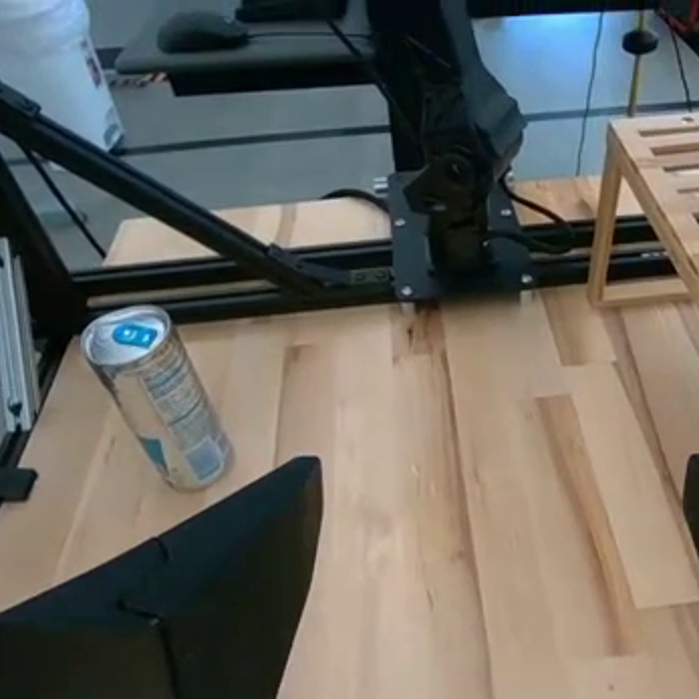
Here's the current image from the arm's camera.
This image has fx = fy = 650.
- What's the camera depth reading for the silver can seen at <129, 341>?
- 15.0 inches
- Tell me how wide the silver can seen at <129, 341> is.
- 1.9 inches
